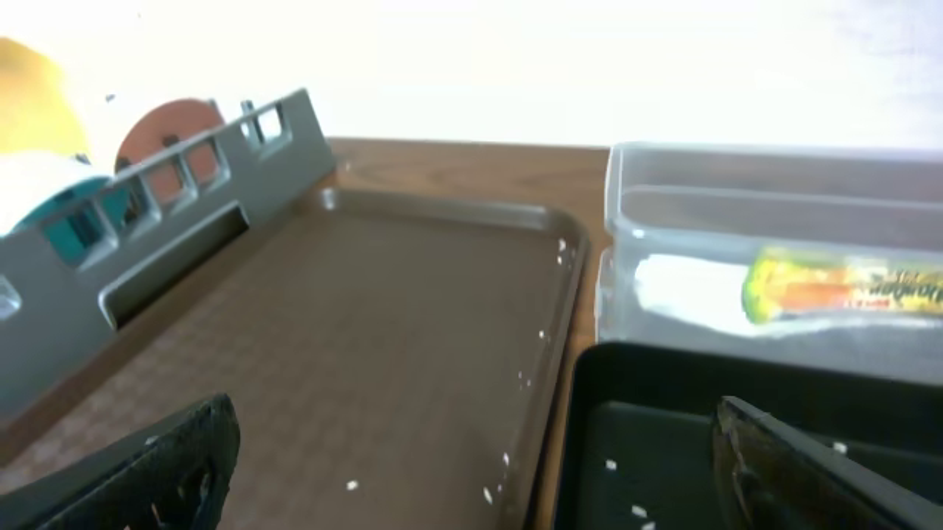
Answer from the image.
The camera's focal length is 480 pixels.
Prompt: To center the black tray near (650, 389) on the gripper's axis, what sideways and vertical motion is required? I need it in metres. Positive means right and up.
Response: 0.102, -0.104

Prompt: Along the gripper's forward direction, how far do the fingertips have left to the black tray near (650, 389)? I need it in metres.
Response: 0.142

